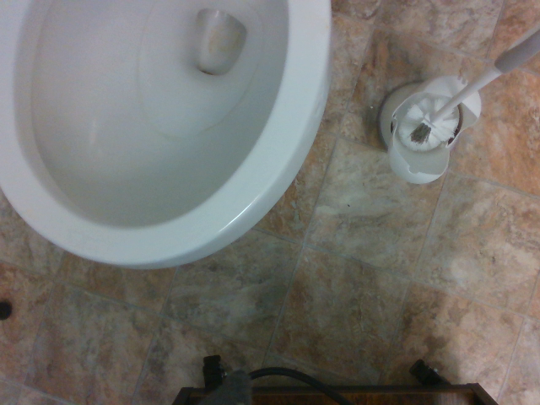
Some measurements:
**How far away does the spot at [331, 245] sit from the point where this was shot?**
I'd say 895 mm.

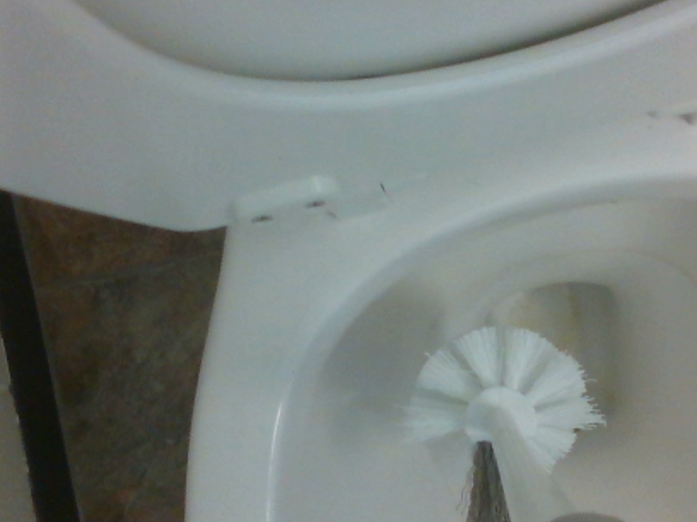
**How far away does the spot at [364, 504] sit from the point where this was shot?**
I'd say 502 mm.

